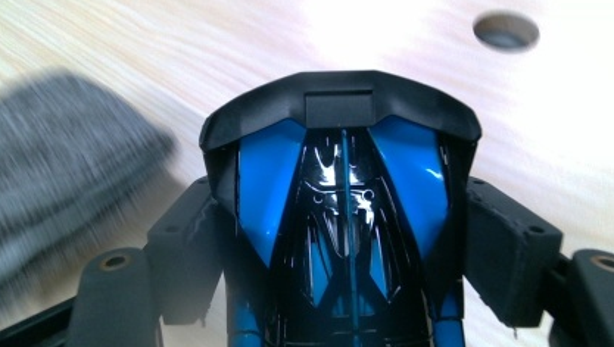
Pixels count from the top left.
Tell me how far into the scene the blue-black toy car at (342, 218) sits, measured from the camera. [centimetres] Answer in a sentence.
Answer: Its depth is about 7.7 cm.
The spot at pixel (501, 309) closer than 2.9 cm to the lens? (yes/no)
Answer: no
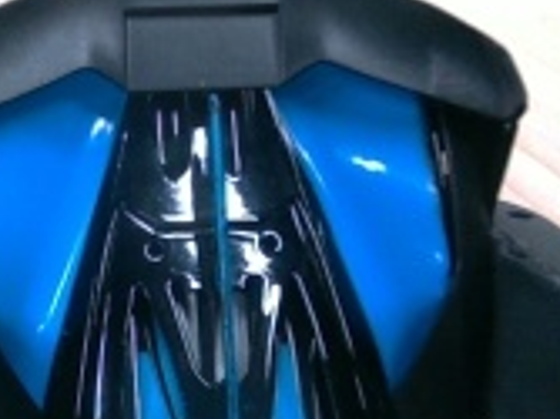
Tell me how far into the scene the spot at pixel (313, 162) sits, measured from the camera. [centimetres] Answer in a sentence.
Answer: Its depth is about 7.8 cm.
The spot at pixel (383, 196) closer than 18 cm to the lens? (yes/no)
Answer: yes
